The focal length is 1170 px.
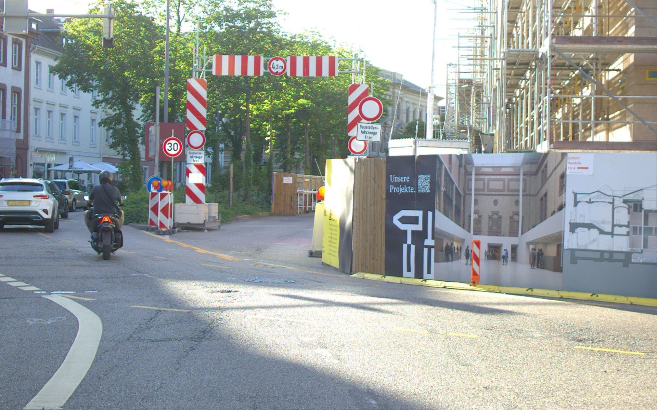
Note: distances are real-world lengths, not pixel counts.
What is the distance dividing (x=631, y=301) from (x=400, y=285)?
11.7 ft

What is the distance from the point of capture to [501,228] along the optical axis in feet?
57.2

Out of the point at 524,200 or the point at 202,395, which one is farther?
the point at 524,200

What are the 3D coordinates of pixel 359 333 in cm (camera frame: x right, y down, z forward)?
(34, 136, 1207)

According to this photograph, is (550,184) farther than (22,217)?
No

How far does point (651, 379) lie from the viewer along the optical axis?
9723 mm

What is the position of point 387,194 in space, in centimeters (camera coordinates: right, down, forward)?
(102, -11, 1953)

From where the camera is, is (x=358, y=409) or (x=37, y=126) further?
(x=37, y=126)

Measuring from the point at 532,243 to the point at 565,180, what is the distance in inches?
41.6

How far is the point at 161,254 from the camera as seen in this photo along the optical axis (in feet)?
76.0

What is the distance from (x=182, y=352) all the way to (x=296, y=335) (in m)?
1.52

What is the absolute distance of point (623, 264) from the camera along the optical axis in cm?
1610

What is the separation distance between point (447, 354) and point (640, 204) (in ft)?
20.1

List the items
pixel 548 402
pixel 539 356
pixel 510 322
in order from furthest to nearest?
pixel 510 322, pixel 539 356, pixel 548 402

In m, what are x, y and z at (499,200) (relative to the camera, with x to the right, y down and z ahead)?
(2.60, 0.00, 17.56)

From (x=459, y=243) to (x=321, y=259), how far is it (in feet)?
18.9

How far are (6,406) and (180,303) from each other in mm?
6940

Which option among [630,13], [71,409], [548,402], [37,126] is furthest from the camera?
[37,126]

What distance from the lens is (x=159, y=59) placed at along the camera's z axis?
5595 centimetres

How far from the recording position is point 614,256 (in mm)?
16176

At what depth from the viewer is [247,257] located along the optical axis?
2320cm

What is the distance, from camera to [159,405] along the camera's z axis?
8128 mm

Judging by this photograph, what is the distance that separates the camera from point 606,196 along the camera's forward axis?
16251mm
